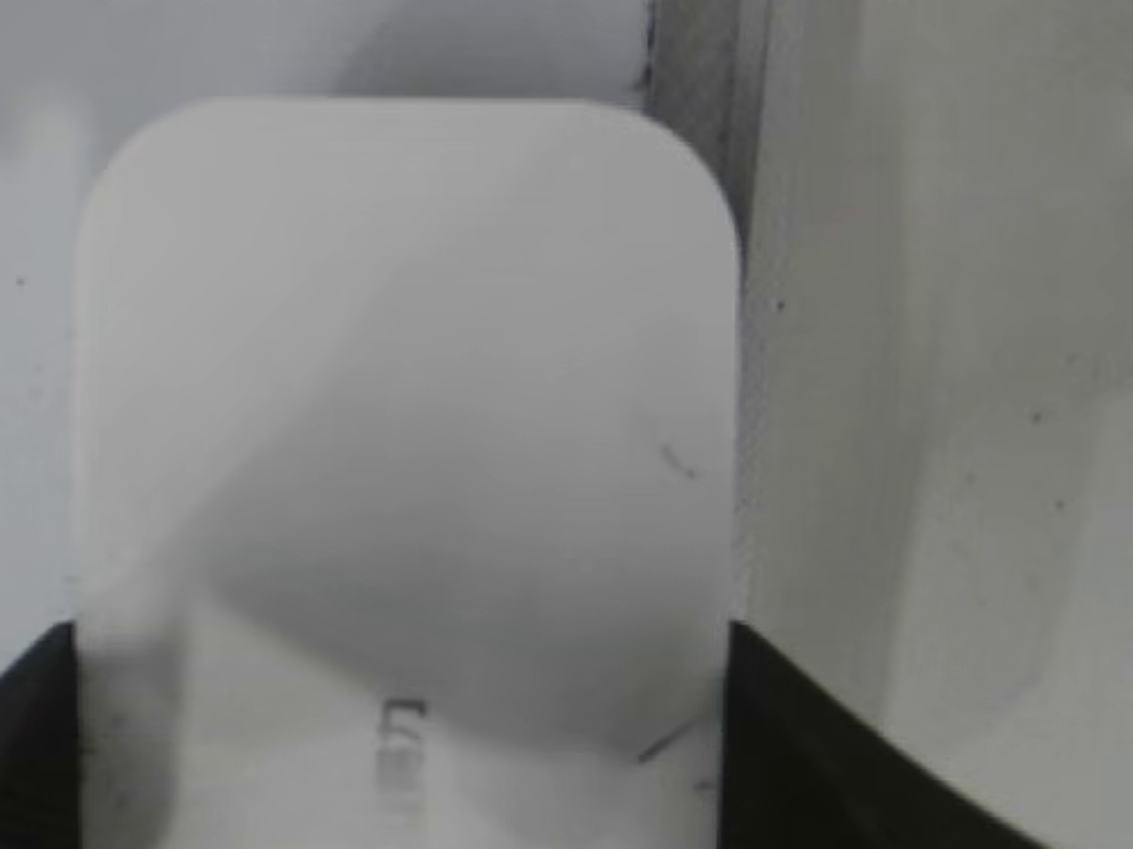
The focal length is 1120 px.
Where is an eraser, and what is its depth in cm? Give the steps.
Position in the image: (403, 568)
Opposite edges: (81, 573), (731, 573)
Apparent size = 731 - 81 = 650 px
Actual size ≈ 6.0 cm
Depth = focal length * actual size / apparent size = 1120 * 6.0 / 650 = 10.3 cm
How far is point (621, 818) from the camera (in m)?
0.104
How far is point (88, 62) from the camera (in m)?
0.131
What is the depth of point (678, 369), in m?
0.102
